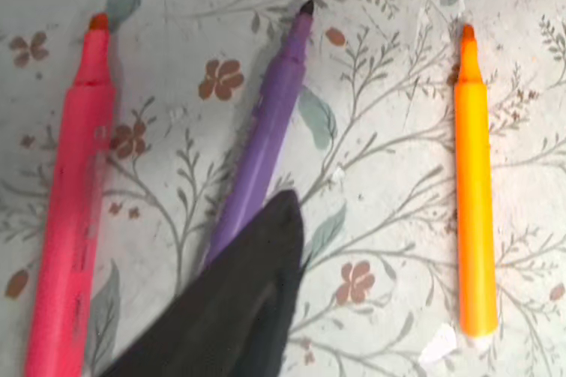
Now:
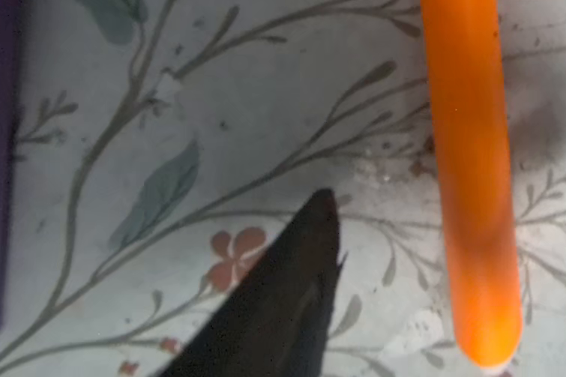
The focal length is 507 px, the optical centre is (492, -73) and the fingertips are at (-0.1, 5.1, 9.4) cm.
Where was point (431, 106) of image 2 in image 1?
[457, 191]
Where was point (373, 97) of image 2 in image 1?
[430, 185]
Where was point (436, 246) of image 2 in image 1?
[454, 279]
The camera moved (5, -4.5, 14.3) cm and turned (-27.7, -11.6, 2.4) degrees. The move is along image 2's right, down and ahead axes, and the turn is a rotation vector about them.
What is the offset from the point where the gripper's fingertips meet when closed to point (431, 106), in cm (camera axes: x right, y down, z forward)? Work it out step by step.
In image 1: (457, 191)
Lens distortion: small, but non-square pixels can throw off triangulation
Depth ≈ 10.4 cm
Right of the camera ≈ -1.3 cm
Down from the camera ≈ 3.4 cm
Offset = (right, down, depth) - fingertips = (-1.3, 3.4, 10.4) - (-0.1, 5.1, 9.4) = (-1.2, -1.7, 1.0) cm
Is that point where the fingertips would close? no
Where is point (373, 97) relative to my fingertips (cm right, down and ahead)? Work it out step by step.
In image 1: (430, 185)
Lens distortion: small, but non-square pixels can throw off triangulation
Depth ≈ 10.9 cm
Right of the camera ≈ -2.6 cm
Down from the camera ≈ 3.4 cm
Offset = (right, down, depth) - fingertips = (-2.6, 3.4, 10.9) - (-0.1, 5.1, 9.4) = (-2.5, -1.7, 1.5) cm
Is that point where the fingertips would close? no
